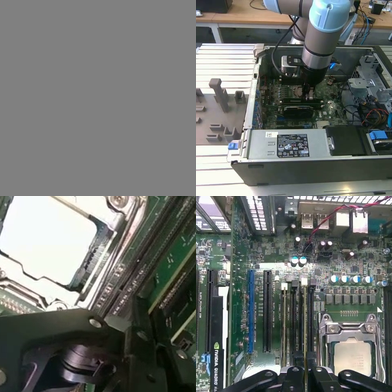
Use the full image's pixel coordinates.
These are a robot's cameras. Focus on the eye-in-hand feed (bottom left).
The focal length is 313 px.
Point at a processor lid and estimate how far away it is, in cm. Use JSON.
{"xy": [45, 230], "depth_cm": 15.6}
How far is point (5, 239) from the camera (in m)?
0.16
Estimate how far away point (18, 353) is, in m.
0.09
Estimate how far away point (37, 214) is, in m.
0.15
